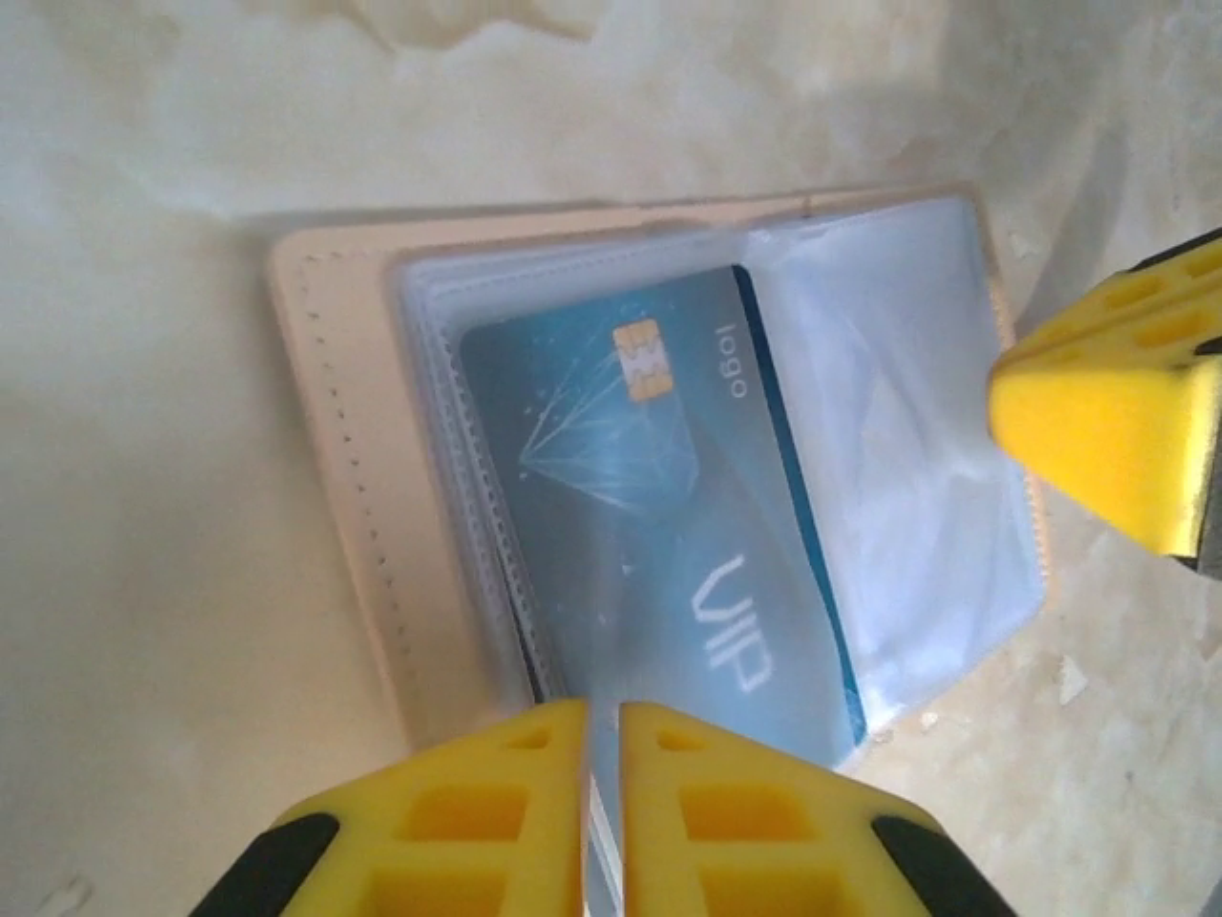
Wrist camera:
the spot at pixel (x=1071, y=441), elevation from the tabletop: 3.8 cm
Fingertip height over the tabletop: 1.8 cm
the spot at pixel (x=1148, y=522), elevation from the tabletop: 4.8 cm
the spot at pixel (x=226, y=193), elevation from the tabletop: 0.0 cm
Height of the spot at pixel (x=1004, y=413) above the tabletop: 2.6 cm
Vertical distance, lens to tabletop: 9.7 cm
